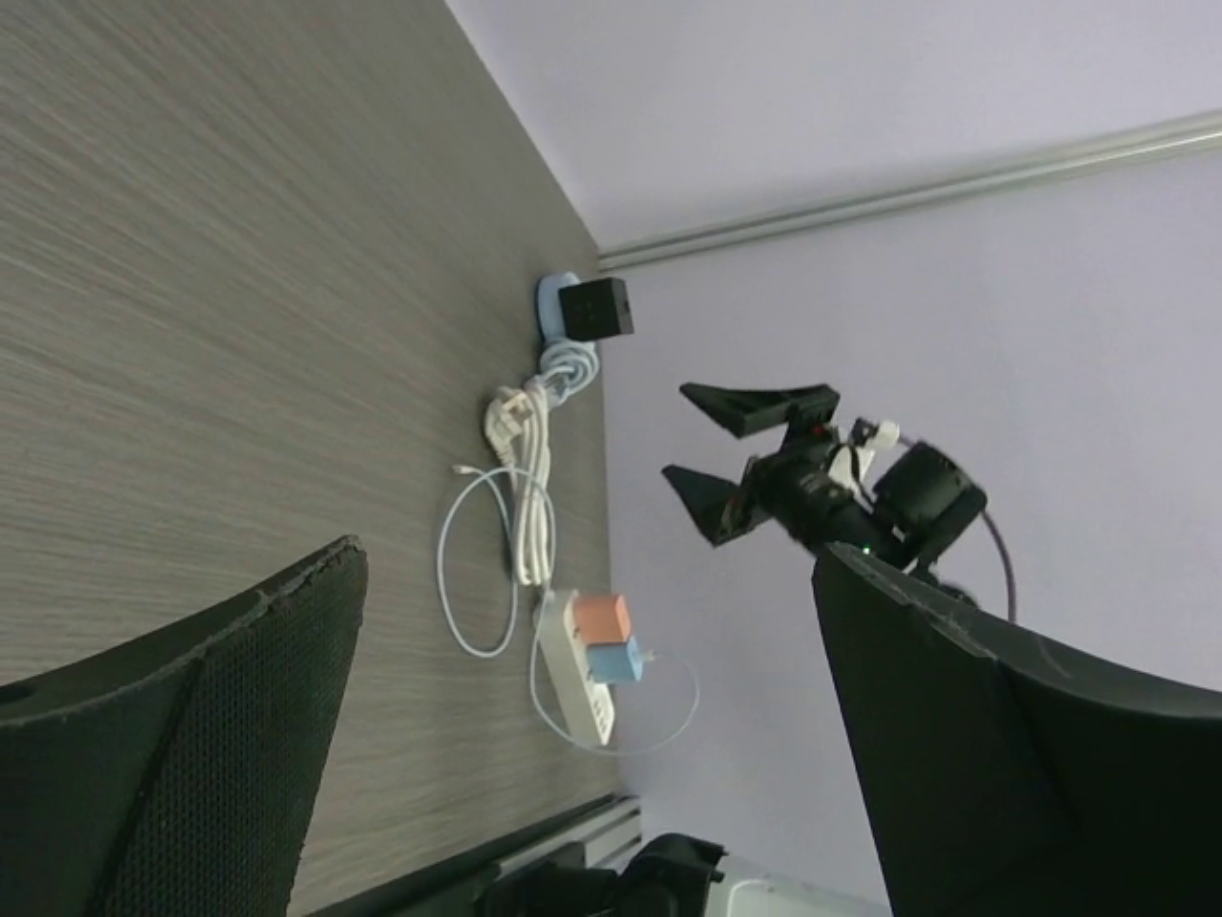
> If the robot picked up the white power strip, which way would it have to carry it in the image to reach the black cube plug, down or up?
Up
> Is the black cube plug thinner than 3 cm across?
No
